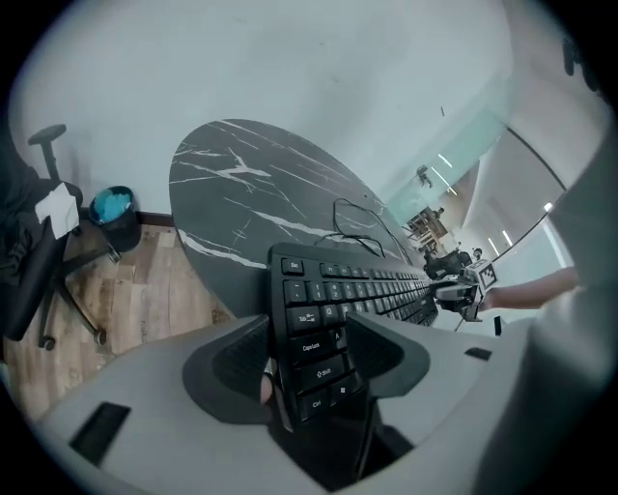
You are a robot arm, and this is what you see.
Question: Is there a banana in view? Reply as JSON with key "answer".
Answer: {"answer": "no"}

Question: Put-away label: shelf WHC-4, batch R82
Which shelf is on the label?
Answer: The shelf on the label is WHC-4.

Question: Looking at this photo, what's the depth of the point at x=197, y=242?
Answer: 10.8cm

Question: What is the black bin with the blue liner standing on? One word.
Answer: Floor

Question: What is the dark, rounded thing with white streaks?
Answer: It is a table with a marble-look top.

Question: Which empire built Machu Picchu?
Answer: The Inca Empire

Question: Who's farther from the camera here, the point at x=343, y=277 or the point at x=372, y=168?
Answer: The point at x=372, y=168

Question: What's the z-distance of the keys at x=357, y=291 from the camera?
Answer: 11.9cm

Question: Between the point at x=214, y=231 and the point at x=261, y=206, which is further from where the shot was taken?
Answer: The point at x=261, y=206

